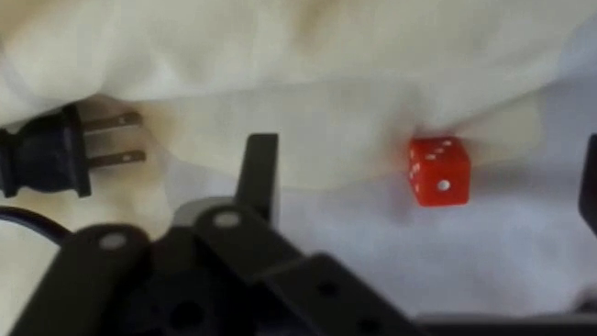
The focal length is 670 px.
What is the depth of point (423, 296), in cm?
22.1
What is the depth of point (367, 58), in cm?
16.5
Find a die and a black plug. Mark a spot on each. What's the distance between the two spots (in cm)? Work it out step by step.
Die: at (437, 157), depth ≈ 19.4 cm
Black plug: at (38, 157), depth ≈ 18.5 cm
Difference in the image plane ≈ 11.2 cm
Depth difference = 19.4 - 18.5 = 0.9 cm
Distance = √(difference in the image plane² + depth difference²) = √(11.2² + 0.9²) = 11.2 cm
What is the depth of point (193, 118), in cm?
19.5
